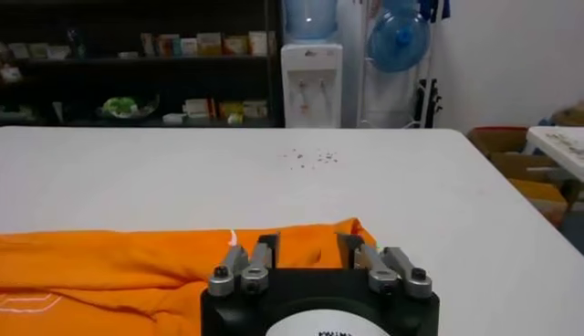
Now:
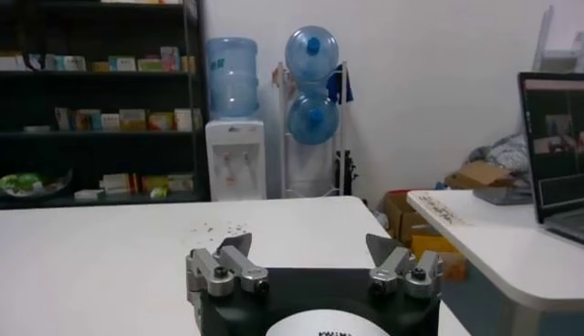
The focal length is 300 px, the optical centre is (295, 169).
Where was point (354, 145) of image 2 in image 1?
[442, 73]
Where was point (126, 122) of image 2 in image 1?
[203, 47]
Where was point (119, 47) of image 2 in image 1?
out of view
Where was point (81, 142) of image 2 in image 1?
[165, 68]
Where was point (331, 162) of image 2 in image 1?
[412, 92]
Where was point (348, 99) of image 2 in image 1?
[443, 16]
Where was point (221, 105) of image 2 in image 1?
[297, 26]
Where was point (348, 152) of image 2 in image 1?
[434, 80]
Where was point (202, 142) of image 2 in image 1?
[276, 68]
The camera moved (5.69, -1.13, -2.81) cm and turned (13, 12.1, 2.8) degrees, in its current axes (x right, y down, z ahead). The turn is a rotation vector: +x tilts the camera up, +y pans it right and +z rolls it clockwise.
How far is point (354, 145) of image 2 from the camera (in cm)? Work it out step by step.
Same point in image 1: (442, 73)
Lens distortion: small
With the camera's turn undone = (442, 73) rotated by (-13, -12.1, -2.8) degrees = (362, 144)
Shift in x = 362 − 354 = 8 px, too small to triangulate
Depth by eye ≈ 203.5 cm
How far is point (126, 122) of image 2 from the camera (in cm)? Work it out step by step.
Same point in image 1: (203, 47)
Lens distortion: small
With the camera's turn undone = (203, 47) rotated by (-13, -12.1, -2.8) degrees = (132, 120)
Shift in x = 132 − 126 = 6 px, too small to triangulate
Depth by eye ≈ 174.0 cm
